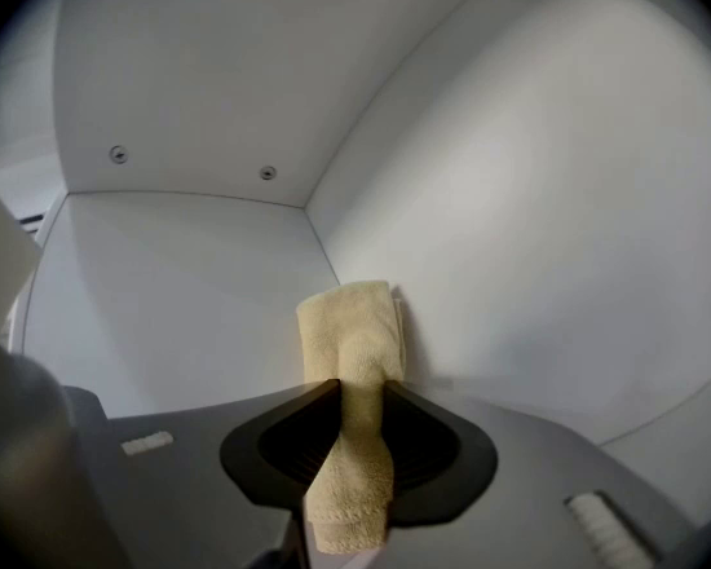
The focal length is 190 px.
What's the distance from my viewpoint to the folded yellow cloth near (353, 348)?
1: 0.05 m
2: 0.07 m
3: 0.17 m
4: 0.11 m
4

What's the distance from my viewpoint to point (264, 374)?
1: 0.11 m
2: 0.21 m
1

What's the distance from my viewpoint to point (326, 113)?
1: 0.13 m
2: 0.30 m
1

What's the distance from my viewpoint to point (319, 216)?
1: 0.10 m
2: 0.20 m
2

